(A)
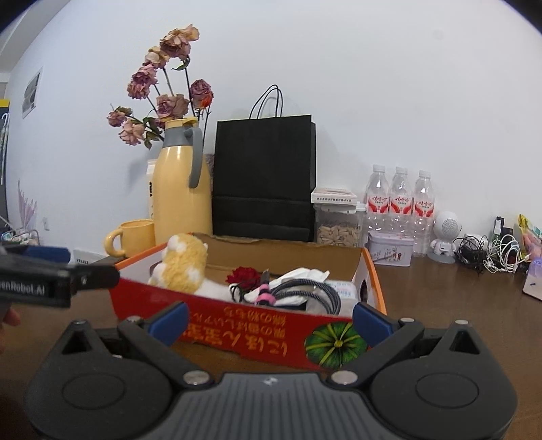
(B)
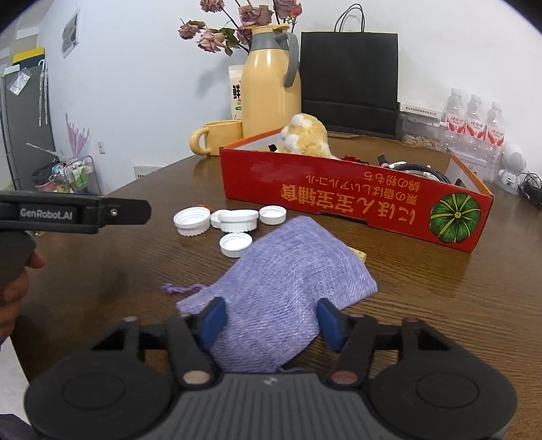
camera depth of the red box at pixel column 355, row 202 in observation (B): 10.2 inches
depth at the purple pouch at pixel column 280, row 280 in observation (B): 6.4 inches
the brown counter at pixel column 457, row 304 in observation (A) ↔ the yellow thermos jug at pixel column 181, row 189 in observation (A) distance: 22.6 inches
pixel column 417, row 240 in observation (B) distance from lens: 9.6 inches
